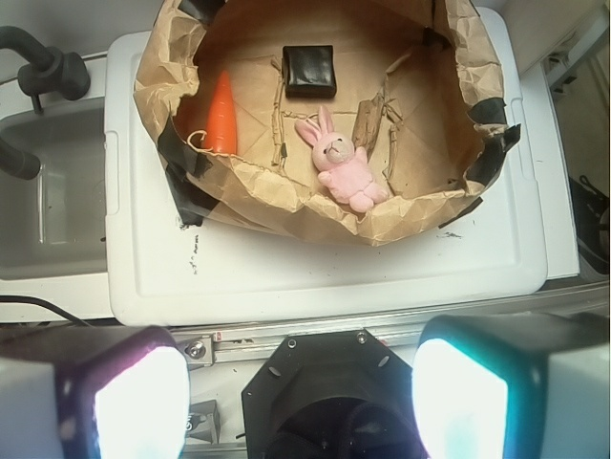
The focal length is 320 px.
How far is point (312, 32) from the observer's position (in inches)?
11.91

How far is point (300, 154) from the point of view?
0.976 ft

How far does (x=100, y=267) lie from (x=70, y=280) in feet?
0.115

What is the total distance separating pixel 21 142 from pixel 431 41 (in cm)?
43.3

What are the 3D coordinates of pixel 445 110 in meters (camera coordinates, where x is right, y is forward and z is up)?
(0.148, 0.293, 0.118)

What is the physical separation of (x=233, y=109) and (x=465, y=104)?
0.215m

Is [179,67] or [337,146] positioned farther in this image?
[337,146]

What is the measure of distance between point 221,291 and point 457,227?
0.738ft

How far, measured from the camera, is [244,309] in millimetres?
284

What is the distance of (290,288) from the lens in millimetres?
285

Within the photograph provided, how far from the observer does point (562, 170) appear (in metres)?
0.290

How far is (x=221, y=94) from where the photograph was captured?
29.0cm

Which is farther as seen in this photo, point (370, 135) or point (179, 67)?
point (370, 135)

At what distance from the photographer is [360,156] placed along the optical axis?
0.278m

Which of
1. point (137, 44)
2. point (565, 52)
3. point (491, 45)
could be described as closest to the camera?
point (491, 45)

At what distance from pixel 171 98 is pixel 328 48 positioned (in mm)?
169

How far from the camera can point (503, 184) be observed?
0.288m

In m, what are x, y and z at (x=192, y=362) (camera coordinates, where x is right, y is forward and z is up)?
(-0.088, 0.278, -0.115)

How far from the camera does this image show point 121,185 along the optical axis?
0.971 ft

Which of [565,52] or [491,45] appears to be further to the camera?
[565,52]

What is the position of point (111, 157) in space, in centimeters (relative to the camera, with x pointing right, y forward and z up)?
(-17.4, 29.9, 7.5)

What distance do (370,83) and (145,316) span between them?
1.010 feet

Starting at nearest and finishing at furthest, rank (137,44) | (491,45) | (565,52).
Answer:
(491,45) → (565,52) → (137,44)
